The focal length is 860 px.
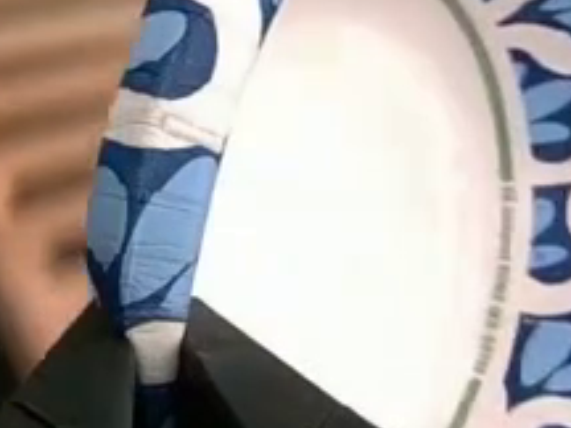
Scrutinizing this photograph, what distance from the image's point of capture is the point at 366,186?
176mm

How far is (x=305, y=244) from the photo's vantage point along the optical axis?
165mm

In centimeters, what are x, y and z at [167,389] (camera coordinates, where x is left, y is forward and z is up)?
(1.3, 9.3, -1.9)

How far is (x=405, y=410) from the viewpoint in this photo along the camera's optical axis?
7.36 inches

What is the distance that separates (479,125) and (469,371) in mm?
52

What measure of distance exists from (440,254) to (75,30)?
22.1 cm

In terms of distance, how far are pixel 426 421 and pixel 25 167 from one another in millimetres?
175

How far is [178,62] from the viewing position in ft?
0.302

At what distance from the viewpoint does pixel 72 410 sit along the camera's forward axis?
0.072m

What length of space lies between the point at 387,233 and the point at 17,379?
313 mm

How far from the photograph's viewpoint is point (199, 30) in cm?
9.3

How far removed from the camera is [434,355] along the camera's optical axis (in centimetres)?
19.2

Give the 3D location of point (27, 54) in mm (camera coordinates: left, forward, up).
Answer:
(103, 334, 65)

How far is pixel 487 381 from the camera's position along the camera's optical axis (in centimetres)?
19.9

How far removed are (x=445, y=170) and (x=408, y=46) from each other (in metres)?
0.029

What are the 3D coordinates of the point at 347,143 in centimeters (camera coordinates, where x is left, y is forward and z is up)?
(-1.1, 17.1, 1.3)

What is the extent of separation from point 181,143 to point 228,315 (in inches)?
2.41

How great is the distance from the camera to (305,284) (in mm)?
165
